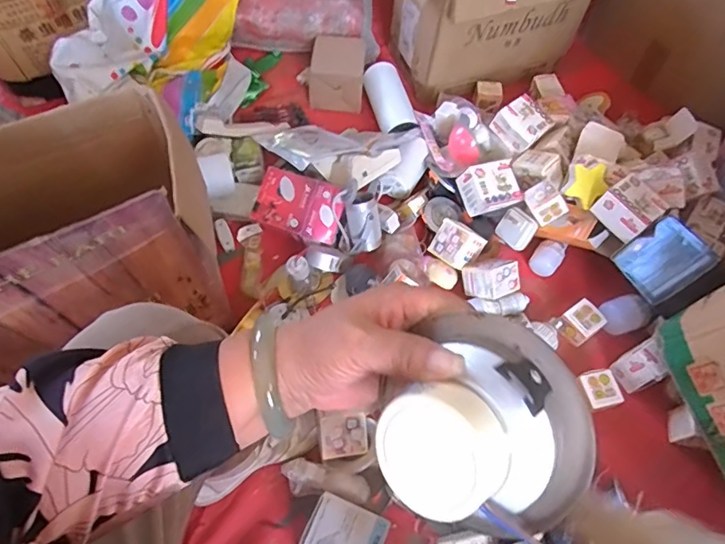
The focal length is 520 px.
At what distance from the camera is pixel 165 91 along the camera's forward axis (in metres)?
1.03

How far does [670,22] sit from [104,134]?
108.7 cm

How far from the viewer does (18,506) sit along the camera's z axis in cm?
27.2

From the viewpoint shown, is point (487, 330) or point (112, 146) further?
point (112, 146)

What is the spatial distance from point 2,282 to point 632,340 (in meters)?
0.89

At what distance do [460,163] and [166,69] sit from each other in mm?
647

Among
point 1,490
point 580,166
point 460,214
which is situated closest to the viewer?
point 1,490

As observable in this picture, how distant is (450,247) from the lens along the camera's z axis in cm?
89.1

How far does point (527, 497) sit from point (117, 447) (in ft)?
0.70

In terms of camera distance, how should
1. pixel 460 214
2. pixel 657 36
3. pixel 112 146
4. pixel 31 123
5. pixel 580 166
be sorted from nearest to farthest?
pixel 31 123
pixel 112 146
pixel 580 166
pixel 460 214
pixel 657 36

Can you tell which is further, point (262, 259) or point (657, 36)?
point (657, 36)

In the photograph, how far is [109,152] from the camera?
2.351ft

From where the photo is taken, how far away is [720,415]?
2.170 feet

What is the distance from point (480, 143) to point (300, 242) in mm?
377

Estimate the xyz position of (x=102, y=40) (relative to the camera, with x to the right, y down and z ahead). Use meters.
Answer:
(-0.501, -0.446, 0.992)

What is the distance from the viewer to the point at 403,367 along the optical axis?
25.4 cm

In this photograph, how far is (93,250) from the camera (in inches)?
19.35

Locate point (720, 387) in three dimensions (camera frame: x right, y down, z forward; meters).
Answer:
(0.457, 0.147, 0.658)

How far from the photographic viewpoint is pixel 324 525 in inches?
26.44

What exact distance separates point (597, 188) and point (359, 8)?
0.61 m

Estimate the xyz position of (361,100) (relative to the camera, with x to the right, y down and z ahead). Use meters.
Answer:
(-0.003, -0.364, 1.098)

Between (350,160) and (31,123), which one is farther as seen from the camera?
(350,160)

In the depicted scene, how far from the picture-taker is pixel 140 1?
1.02 metres
